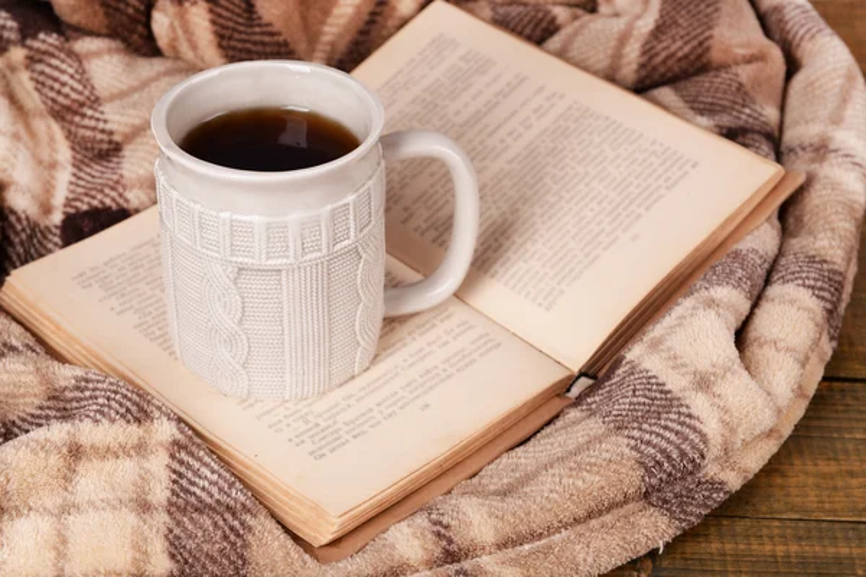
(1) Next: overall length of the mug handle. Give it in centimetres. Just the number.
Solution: 7.1
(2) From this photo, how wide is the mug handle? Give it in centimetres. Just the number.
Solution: 4.5
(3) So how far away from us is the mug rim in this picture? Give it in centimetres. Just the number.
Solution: 65.0
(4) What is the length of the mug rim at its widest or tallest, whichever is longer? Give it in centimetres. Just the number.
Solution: 8.4
